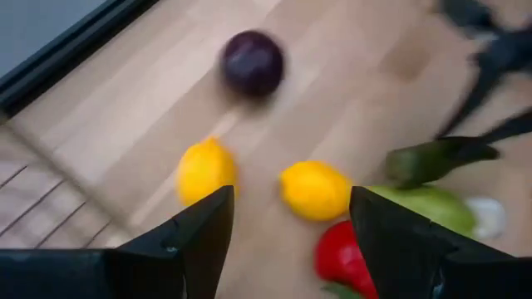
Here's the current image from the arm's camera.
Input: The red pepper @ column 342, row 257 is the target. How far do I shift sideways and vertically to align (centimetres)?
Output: right 4.7, down 9.2
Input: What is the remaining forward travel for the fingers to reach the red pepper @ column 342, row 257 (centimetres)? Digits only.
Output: 7.0
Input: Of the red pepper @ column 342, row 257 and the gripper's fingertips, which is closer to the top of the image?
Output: the gripper's fingertips
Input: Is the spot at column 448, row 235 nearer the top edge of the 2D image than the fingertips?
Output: no
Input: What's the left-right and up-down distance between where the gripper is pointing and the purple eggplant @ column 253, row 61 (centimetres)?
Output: left 2.4, up 4.9
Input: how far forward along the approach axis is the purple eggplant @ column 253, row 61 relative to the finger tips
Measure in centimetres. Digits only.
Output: 16.0
